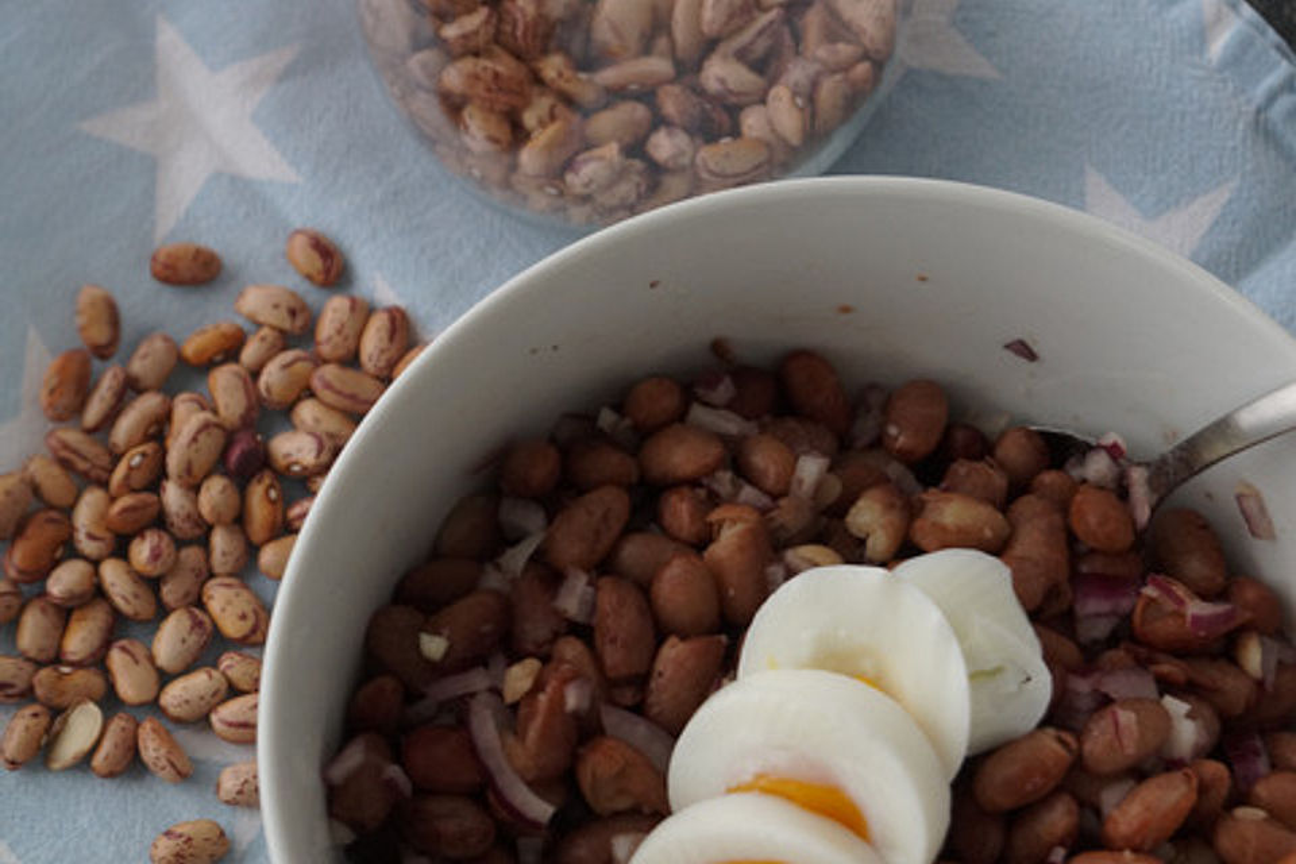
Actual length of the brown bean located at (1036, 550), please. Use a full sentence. Tip to tip, the brown bean located at (1036, 550) measures about 1.9 centimeters.
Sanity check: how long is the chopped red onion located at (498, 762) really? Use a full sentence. Judging from the image, the chopped red onion located at (498, 762) is about 2.4 centimeters long.
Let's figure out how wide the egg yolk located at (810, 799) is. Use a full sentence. To fit around the egg yolk located at (810, 799), the fingers should spread 2.2 centimeters.
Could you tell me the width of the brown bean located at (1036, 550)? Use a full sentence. A gripper closing on the brown bean located at (1036, 550) needs an opening of about 1.1 centimeters.
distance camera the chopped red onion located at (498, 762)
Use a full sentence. The camera's distance to the chopped red onion located at (498, 762) comes out to 42.5 centimeters.
